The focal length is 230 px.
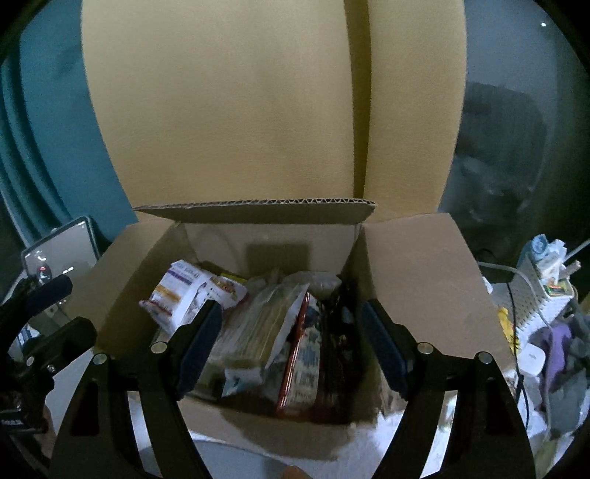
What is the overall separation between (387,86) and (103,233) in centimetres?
52.6

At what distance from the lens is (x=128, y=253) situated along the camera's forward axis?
0.26 meters

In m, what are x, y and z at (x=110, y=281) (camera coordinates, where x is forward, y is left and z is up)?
(0.220, 0.236, -0.053)

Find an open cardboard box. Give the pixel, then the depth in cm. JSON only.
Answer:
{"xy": [417, 273], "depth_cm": 18.8}

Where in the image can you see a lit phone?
[63,254]

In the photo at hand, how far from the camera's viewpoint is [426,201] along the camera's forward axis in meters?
0.22

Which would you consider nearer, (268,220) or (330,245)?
(268,220)

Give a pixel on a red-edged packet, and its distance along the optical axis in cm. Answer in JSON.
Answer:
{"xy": [306, 357], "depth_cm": 19.0}

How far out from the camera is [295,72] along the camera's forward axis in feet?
0.57

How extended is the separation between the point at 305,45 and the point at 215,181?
7.43 inches

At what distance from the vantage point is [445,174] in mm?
191

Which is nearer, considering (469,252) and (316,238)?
(469,252)

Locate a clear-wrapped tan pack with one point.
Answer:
(254, 328)

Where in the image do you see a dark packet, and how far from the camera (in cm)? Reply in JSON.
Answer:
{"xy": [337, 350], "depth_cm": 19.3}

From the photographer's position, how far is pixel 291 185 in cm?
26.5

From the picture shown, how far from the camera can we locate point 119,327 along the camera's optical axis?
0.19m

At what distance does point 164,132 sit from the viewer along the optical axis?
214mm

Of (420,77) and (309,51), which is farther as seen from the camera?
(309,51)

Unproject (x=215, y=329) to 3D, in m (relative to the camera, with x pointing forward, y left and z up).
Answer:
(0.102, 0.038, -0.044)

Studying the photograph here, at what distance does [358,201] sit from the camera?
17.5cm

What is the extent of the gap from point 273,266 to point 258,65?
0.27 meters

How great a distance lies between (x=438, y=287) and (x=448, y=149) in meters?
0.13
